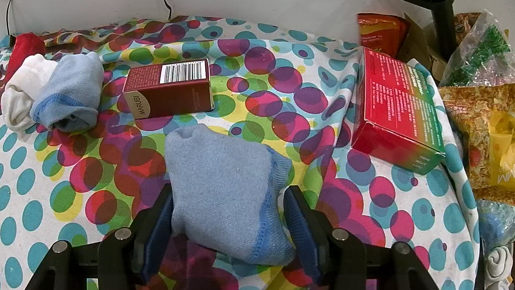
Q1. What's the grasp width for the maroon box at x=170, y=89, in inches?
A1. 1.5 in

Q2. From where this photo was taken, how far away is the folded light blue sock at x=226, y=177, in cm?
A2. 9.6 cm

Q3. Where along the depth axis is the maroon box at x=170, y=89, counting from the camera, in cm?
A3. 14.6 cm

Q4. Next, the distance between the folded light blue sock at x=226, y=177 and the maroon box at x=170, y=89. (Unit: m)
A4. 0.079 m

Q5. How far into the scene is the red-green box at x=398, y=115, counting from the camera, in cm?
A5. 12.8 cm

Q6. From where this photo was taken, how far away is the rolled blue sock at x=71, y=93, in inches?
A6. 5.0 in

